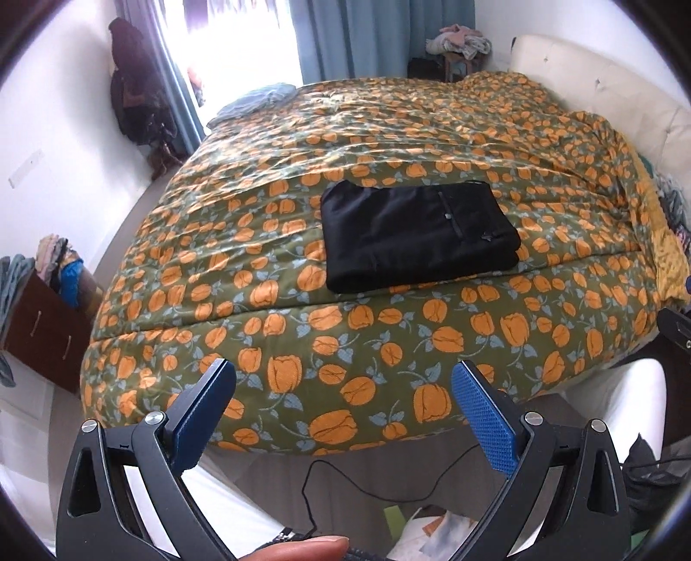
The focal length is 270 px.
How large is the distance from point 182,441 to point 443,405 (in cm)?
29.7

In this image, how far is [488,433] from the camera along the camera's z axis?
0.07 metres

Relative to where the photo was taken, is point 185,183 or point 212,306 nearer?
point 212,306

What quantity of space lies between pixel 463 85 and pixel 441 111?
717 millimetres

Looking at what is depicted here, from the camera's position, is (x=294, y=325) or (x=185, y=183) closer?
(x=294, y=325)

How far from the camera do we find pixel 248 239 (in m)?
0.50

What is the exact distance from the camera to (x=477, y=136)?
0.72 meters

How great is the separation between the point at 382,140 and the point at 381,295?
1.858 ft

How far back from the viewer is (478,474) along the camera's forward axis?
0.55 meters

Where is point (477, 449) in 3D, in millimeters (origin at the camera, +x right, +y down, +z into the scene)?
(397, 479, 601)

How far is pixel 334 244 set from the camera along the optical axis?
1.339 feet

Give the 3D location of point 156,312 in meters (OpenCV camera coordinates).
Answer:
(-0.351, 0.050, 0.415)

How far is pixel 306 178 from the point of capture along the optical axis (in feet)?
1.89

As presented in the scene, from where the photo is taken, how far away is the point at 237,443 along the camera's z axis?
276 mm

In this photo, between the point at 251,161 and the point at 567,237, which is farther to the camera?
the point at 251,161

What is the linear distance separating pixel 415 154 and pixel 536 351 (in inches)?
22.20

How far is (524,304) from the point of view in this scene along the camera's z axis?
338 millimetres
